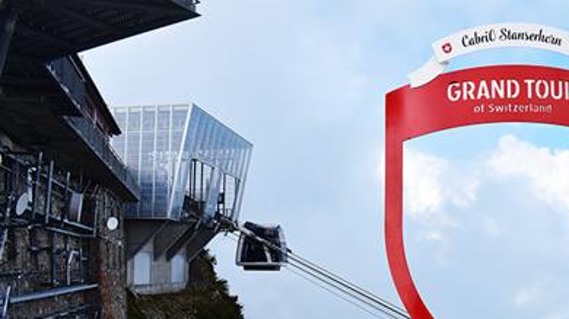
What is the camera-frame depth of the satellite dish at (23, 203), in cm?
1343.8
